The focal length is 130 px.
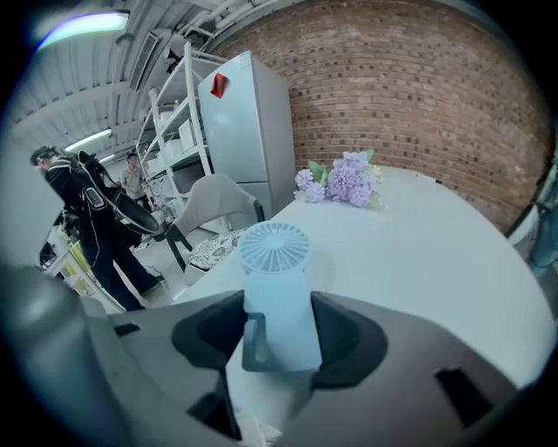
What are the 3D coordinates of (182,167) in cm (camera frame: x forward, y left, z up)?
(163.3, 149.2, 91.9)

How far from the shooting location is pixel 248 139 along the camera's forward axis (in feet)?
2.322

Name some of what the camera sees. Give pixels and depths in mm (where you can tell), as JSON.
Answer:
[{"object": "white table", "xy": [419, 254]}, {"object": "small pale blue hand fan", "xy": [274, 287], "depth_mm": 99}]

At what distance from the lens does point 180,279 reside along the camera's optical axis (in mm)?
1056

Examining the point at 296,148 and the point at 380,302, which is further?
the point at 296,148

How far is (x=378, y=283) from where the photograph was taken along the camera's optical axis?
0.369 ft

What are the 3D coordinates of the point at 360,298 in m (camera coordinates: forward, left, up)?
(0.105, -0.076, -0.067)

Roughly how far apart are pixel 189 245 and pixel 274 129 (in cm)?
93.2

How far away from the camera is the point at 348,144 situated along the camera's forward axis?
3.073 feet

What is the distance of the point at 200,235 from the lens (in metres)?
1.589

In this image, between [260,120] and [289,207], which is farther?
[260,120]

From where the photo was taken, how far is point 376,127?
2.479 ft

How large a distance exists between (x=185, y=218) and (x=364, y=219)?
84.6 centimetres

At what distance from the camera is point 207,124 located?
2.502ft

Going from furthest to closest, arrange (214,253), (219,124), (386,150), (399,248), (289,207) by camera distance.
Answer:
(386,150), (219,124), (214,253), (289,207), (399,248)

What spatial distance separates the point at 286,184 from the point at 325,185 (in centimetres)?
85.3

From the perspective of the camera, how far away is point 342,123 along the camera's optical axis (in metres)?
0.865
